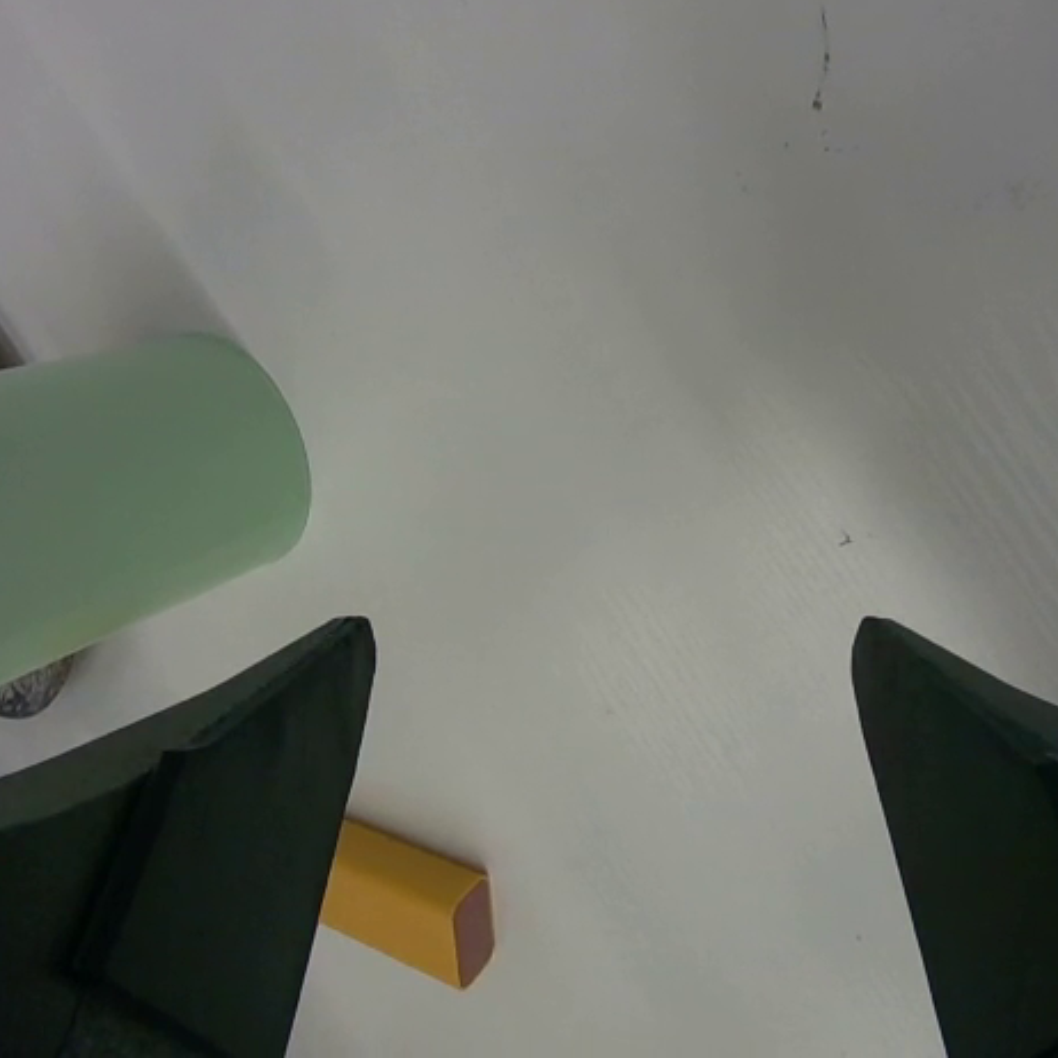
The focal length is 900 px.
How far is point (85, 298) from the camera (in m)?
0.405
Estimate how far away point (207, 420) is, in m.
0.337
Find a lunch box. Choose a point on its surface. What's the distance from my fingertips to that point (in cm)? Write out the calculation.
Where the fingertips would meet: at (610, 635), depth ≈ 14.9 cm
Lunch box: at (88, 518), depth ≈ 29.3 cm
Forward = object depth - fingertip depth = 29.3 - 14.9 = 14.4 cm
Right of the fingertips ≈ -17.4 cm
Down from the fingertips ≈ -1.9 cm
Total distance = √(forward² + right² + down²) = √(14.4² + (-17.4)² + (-1.9)²) = 22.7 cm
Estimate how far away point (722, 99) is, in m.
0.244
